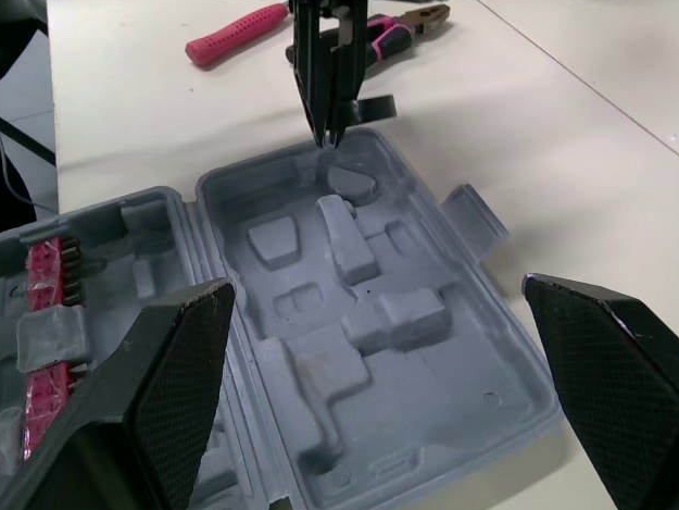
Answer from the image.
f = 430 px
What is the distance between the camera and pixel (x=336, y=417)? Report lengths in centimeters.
18.2 centimeters
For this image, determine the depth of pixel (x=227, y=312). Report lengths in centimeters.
9.7 centimeters
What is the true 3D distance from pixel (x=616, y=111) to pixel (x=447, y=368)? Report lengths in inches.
9.8 inches
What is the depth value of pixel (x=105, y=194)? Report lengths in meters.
0.272 meters
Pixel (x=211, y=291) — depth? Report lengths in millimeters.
90 millimeters
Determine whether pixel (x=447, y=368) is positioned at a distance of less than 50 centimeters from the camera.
yes
